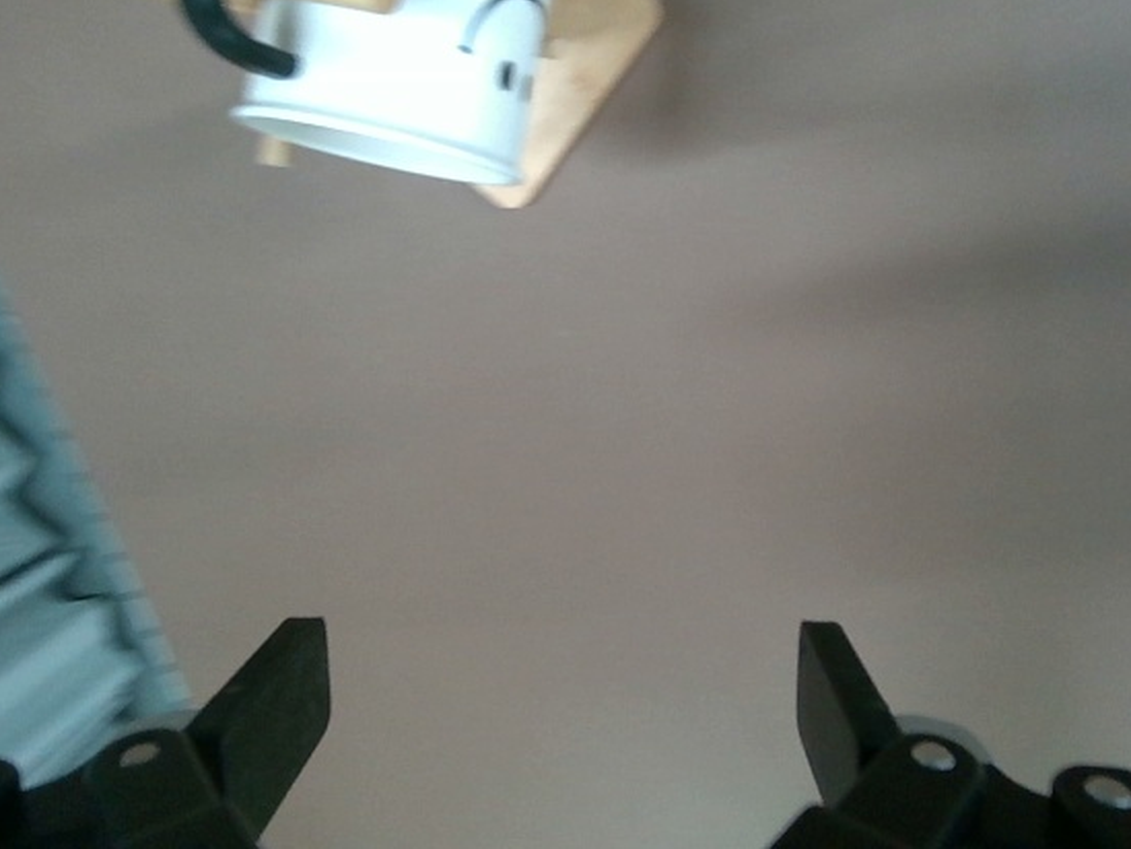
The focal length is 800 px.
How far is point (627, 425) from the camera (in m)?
0.570
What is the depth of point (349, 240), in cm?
56.8
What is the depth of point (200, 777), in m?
0.100
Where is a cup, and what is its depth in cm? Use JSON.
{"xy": [417, 87], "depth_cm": 23.3}
